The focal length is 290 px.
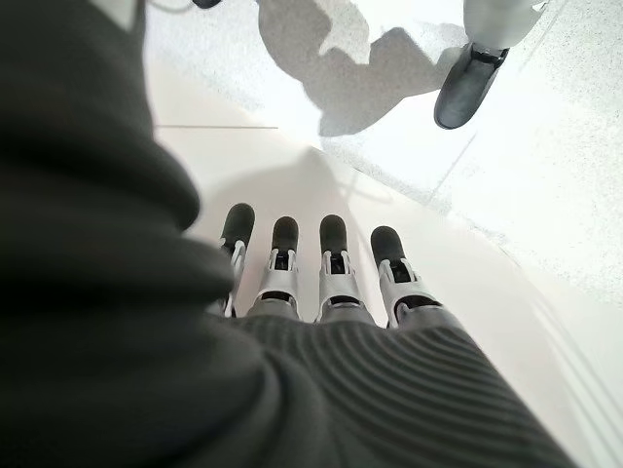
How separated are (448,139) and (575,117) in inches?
6.81

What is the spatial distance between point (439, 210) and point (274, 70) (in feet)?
1.23

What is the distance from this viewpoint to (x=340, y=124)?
0.50 m

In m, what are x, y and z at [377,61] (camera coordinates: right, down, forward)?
(0.146, -0.279, 0.460)

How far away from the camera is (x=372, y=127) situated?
489 mm

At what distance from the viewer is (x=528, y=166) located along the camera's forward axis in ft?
1.47

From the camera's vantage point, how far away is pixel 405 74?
1.494ft

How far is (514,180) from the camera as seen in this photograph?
457 millimetres

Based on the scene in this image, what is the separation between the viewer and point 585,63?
1.279 ft

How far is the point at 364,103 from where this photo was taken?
483 mm

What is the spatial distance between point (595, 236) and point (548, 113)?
20.9cm

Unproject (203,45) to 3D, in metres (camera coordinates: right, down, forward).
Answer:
(-0.150, -0.349, 0.526)

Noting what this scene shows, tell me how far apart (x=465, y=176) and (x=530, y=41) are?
204 mm

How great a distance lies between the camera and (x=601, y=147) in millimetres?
413

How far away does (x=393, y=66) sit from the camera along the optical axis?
45.6cm

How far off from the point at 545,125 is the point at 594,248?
0.21 meters

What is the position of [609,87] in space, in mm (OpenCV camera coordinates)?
(461, -212, 388)

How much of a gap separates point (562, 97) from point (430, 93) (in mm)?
182
